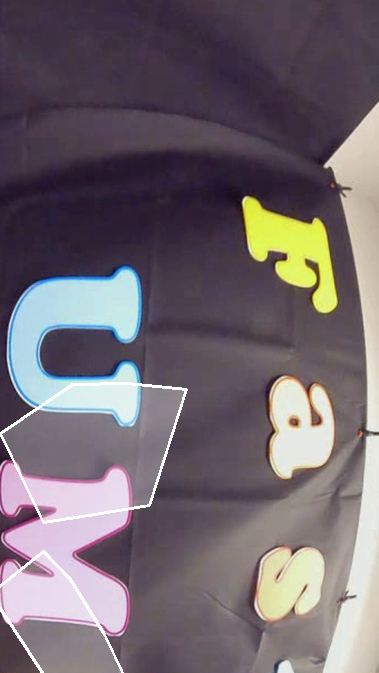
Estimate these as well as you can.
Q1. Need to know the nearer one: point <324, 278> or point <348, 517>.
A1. Should be point <348, 517>.

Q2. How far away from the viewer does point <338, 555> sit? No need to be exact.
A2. 27 in, roughly.

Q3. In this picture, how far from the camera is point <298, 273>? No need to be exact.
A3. Maybe 34 in.

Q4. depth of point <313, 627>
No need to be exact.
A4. Around 24 in.

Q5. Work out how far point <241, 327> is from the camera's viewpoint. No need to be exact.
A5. It's 30 in away.

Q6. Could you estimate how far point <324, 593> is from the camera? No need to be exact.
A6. Approximately 25 in.

